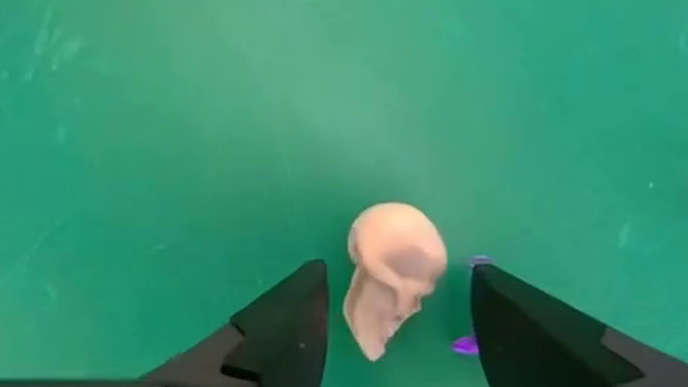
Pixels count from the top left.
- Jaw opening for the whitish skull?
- 2 centimetres
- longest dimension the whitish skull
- 3 centimetres
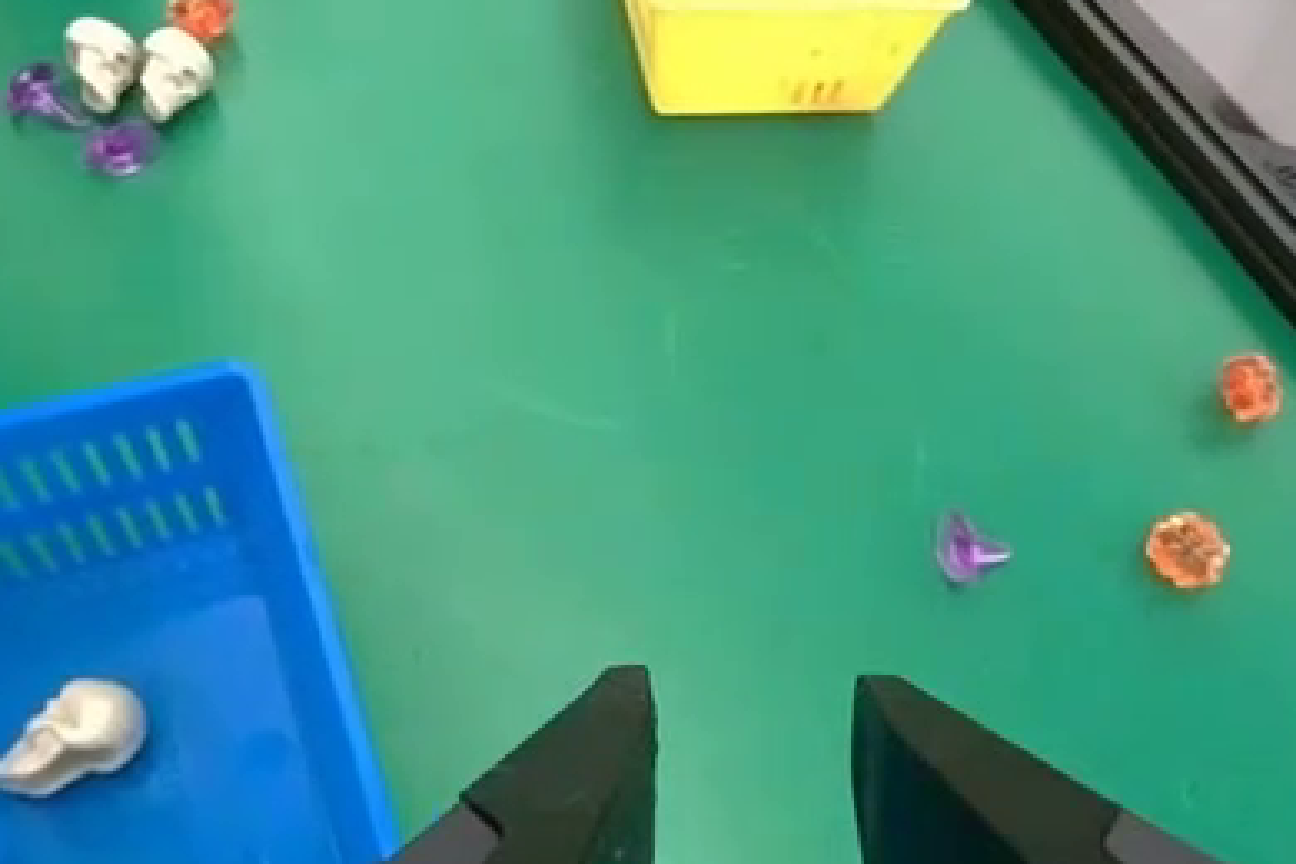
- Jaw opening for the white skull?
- 2 centimetres
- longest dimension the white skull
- 3 centimetres
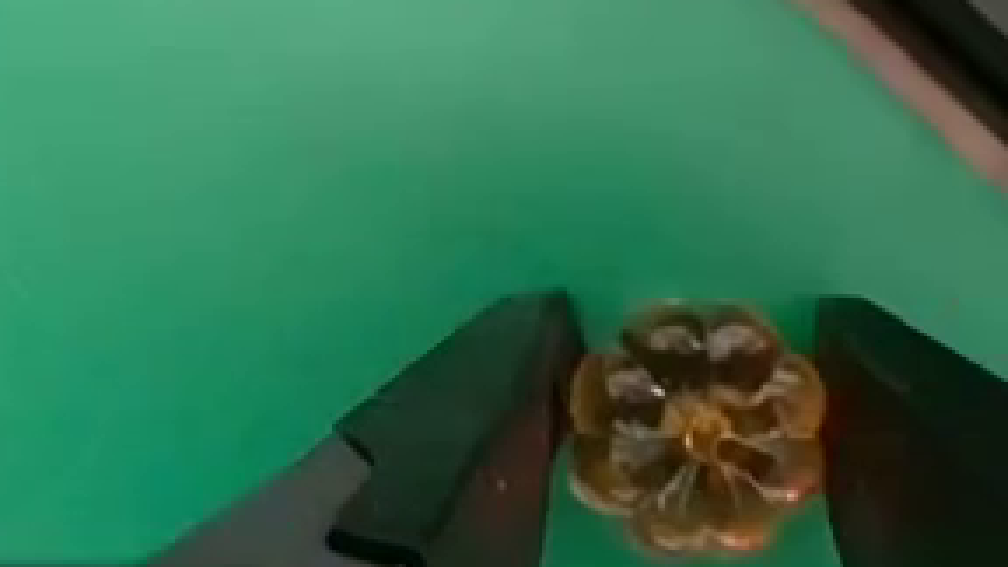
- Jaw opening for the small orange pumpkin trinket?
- 2 centimetres
